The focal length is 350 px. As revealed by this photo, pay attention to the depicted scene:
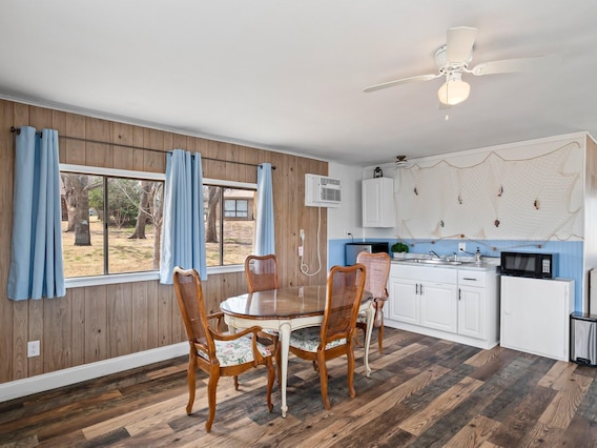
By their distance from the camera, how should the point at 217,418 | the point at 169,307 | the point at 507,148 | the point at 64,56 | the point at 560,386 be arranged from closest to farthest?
the point at 64,56 → the point at 217,418 → the point at 560,386 → the point at 169,307 → the point at 507,148

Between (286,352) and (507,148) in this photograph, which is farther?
(507,148)

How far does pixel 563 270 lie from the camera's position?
394 centimetres

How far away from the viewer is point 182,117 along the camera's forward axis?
328 cm

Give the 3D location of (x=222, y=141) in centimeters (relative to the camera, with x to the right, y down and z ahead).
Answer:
(-88, -95, 406)

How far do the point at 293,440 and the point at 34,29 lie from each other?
274cm

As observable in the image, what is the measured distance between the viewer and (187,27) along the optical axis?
180 centimetres

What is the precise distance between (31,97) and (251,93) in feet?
5.69

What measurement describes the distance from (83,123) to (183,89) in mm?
1151

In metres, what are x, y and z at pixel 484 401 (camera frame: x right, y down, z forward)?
(1.43, 1.37, 2.76)

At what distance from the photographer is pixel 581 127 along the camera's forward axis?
3.63 metres

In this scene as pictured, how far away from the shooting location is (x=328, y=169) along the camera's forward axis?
5374mm

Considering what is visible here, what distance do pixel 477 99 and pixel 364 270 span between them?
5.40ft

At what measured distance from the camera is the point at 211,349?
7.49ft

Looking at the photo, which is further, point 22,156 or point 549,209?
point 549,209

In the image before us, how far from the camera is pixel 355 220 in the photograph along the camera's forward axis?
18.9 feet

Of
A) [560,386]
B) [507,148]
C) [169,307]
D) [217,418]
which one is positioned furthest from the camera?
[507,148]

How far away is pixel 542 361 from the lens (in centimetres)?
358

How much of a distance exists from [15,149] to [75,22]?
1551mm

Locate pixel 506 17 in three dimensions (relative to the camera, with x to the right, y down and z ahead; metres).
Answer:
(0.99, -0.99, 1.70)

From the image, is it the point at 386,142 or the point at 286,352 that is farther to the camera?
the point at 386,142

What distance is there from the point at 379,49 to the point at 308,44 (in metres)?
0.41

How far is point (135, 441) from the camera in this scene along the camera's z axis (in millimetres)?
2227
